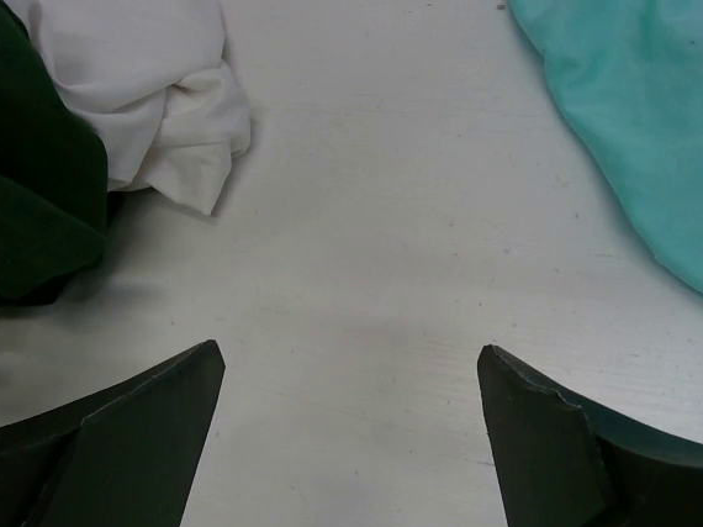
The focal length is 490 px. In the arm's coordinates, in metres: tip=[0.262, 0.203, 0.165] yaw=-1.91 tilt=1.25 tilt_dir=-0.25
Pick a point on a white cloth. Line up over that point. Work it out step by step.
White cloth: at (137, 67)
Spot straight below the gripper: (423, 417)
Error right in the picture ~ -0.172 m
Error up in the picture ~ 0.223 m
Picture right, in the arm's axes = (cos(yaw), sin(yaw)) = (cos(-1.91), sin(-1.91)) = (-0.333, -0.943)
Picture up, in the arm's axes = (-sin(yaw), cos(yaw)) = (0.943, -0.333)
Move = error right * picture right + error up * picture up = -0.172 * (-0.333, -0.943) + 0.223 * (0.943, -0.333) = (0.268, 0.088) m
Goal = tip + move = (0.262, 0.203) + (0.268, 0.088) = (0.530, 0.291) m
Distance to move = sqrt(0.268**2 + 0.088**2) = 0.282 m
Lined up before the move (within 0.02 m)? 0.282 >= 0.02, so no
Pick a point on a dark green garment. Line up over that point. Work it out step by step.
Dark green garment: at (41, 167)
Spot straight below the gripper: (423, 417)
Error right in the picture ~ -0.199 m
Error up in the picture ~ 0.131 m
Picture right, in the arm's axes = (cos(yaw), sin(yaw)) = (cos(-1.91), sin(-1.91)) = (-0.333, -0.943)
Picture up, in the arm's axes = (-sin(yaw), cos(yaw)) = (0.943, -0.333)
Move = error right * picture right + error up * picture up = -0.199 * (-0.333, -0.943) + 0.131 * (0.943, -0.333) = (0.190, 0.144) m
Goal = tip + move = (0.262, 0.203) + (0.190, 0.144) = (0.452, 0.347) m
Distance to move = sqrt(0.190**2 + 0.144**2) = 0.238 m
Lined up before the move (within 0.02 m)? 0.238 >= 0.02, so no
